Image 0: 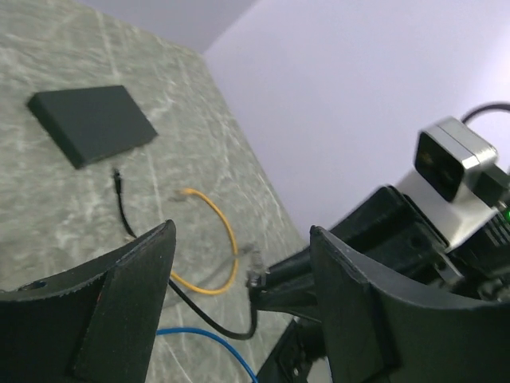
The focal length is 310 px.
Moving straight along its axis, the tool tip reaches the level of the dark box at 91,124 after 9.9 in.
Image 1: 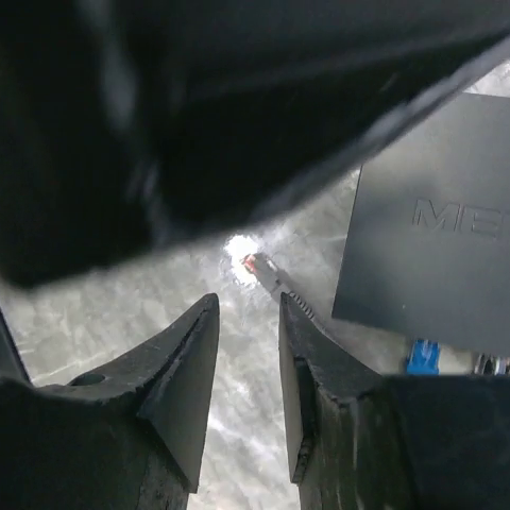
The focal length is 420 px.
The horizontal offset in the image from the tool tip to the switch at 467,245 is 3.4 in right.
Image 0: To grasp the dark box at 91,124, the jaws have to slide left.
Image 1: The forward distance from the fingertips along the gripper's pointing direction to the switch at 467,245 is 1.0 in.
